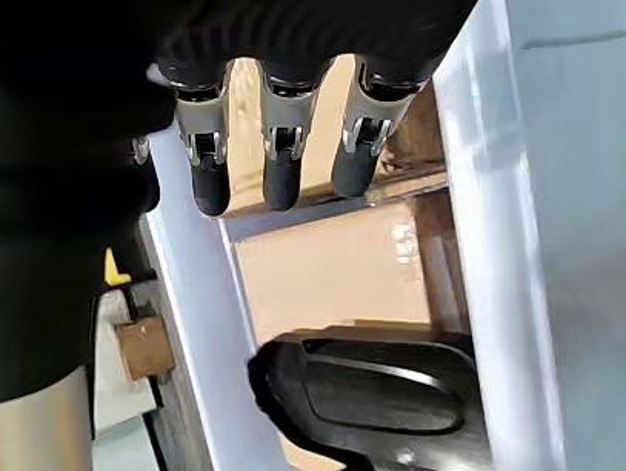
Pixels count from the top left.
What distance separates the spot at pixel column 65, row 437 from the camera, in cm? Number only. 6.7
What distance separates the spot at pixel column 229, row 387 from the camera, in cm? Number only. 53.3
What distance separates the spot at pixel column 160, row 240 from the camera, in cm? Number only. 49.6
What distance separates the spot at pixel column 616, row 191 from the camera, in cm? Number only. 33.1
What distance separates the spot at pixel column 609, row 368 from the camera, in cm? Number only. 31.5
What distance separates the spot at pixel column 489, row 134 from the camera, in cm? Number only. 21.6
